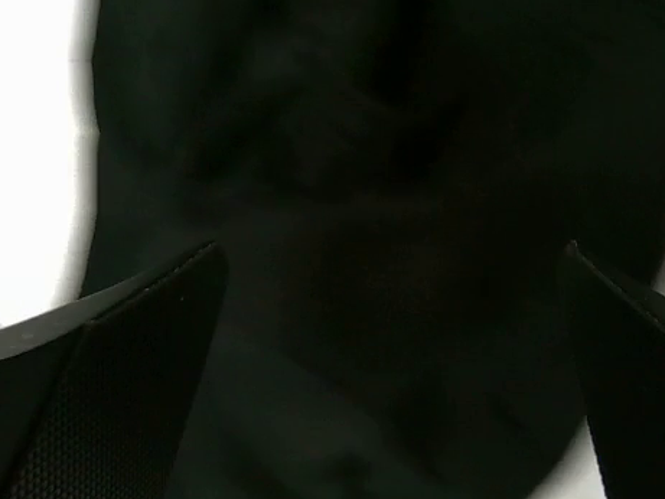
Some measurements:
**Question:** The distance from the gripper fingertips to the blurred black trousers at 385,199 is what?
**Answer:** About 0.069 m

